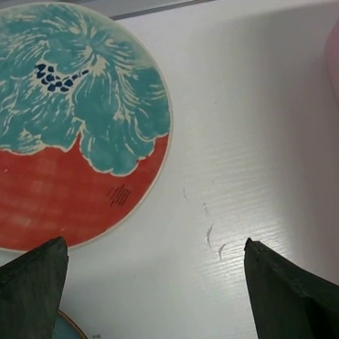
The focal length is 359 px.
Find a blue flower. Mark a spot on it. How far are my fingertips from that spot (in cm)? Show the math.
Where the fingertips would meet: at (155, 248), depth ≈ 14.9 cm
Blue flower: at (58, 99), depth ≈ 31.0 cm
Ahead = object depth - fingertip depth = 31.0 - 14.9 = 16.1 cm
Right of the fingertips ≈ -9.1 cm
Down from the fingertips ≈ -11.0 cm
Distance = √(ahead² + right² + down²) = √(16.1² + (-9.1)² + (-11.0)²) = 21.5 cm
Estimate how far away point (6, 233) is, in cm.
28.1
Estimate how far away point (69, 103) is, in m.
0.31
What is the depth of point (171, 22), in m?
0.34
